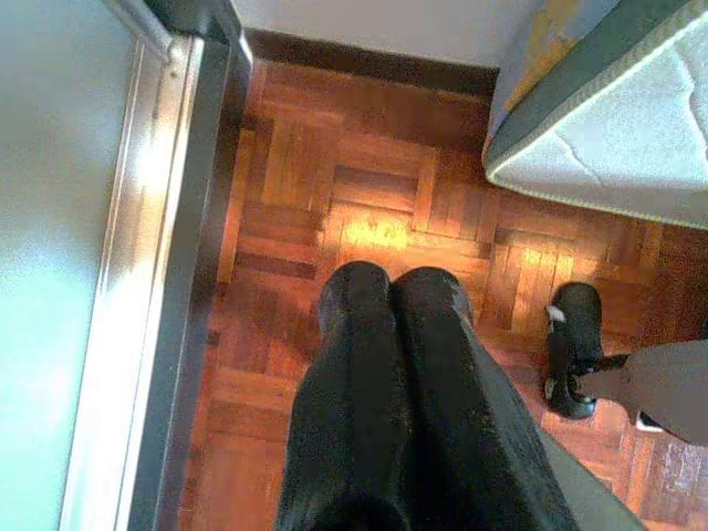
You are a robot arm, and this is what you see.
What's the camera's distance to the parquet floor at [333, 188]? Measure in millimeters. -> approx. 661 millimeters
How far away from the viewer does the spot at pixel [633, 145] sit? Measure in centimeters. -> approx. 36.8 centimeters
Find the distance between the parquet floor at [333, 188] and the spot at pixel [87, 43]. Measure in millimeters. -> approx. 336 millimeters
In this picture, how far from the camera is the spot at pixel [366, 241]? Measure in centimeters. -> approx. 66.5 centimeters
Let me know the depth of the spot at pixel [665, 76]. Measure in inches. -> approx. 10.2 inches
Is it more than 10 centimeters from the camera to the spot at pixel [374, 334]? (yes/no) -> no
